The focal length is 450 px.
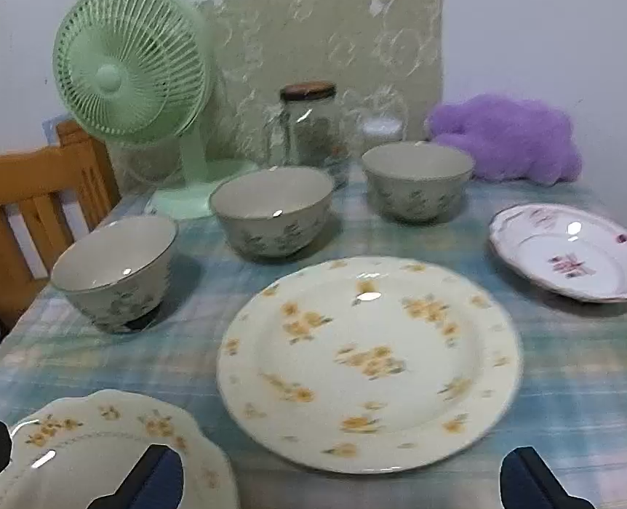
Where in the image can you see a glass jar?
[312,127]

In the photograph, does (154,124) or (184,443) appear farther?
(154,124)

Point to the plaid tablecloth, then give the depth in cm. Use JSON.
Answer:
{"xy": [598, 400], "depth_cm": 26.4}

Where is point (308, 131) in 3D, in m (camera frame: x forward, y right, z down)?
(0.550, -0.007, -0.156)

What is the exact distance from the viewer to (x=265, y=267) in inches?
17.92

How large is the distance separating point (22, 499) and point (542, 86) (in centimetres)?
79.5

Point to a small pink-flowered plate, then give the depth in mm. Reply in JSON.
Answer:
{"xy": [572, 262], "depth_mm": 405}

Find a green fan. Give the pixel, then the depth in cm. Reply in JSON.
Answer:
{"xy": [130, 80], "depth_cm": 44.2}

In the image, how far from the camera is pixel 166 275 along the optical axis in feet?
1.22

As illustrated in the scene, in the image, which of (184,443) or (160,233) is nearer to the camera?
(184,443)

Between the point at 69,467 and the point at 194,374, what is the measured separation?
0.12 meters

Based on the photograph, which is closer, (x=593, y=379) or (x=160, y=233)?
(x=593, y=379)

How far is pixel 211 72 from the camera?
18.34 inches

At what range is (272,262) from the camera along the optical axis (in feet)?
1.52

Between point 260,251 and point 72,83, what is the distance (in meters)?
0.33

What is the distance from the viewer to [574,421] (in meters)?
0.25

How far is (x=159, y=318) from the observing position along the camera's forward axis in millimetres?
402

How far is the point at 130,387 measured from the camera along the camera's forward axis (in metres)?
0.33

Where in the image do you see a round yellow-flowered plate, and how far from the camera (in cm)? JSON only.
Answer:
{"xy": [369, 363], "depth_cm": 31.8}

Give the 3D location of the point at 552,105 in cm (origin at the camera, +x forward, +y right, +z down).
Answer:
(61.3, 36.9, -25.2)

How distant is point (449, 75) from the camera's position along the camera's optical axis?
61.8 cm

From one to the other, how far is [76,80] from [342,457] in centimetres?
50.3
